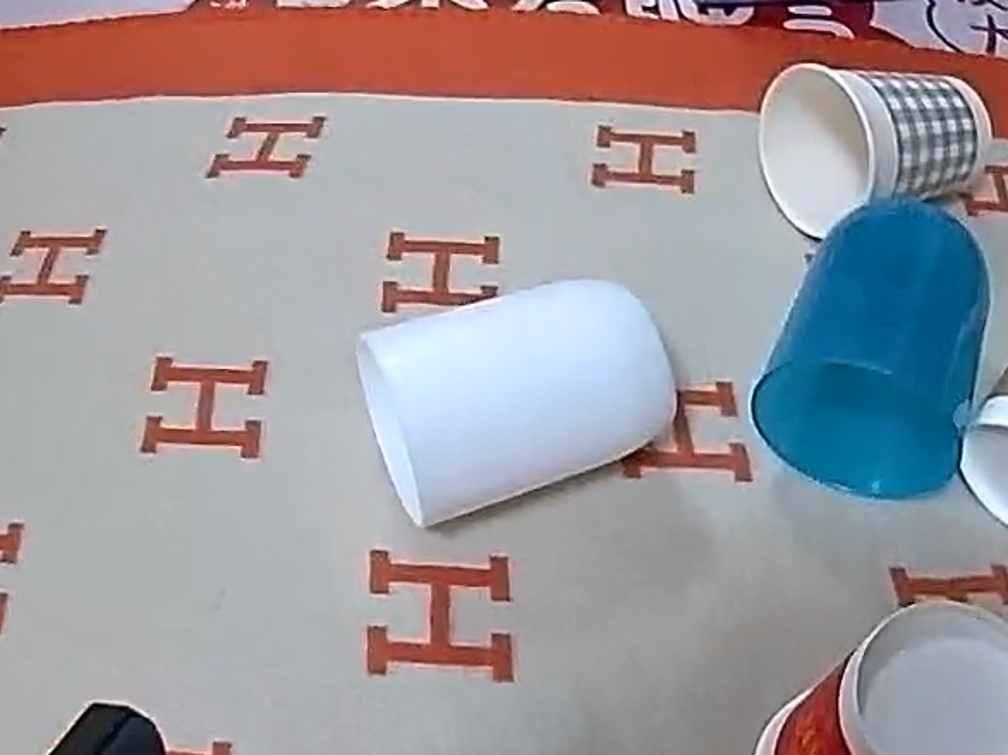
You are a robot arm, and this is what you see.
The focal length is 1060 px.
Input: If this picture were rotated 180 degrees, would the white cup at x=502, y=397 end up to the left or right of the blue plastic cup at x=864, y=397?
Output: right
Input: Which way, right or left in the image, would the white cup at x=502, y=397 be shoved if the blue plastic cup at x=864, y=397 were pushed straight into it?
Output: left
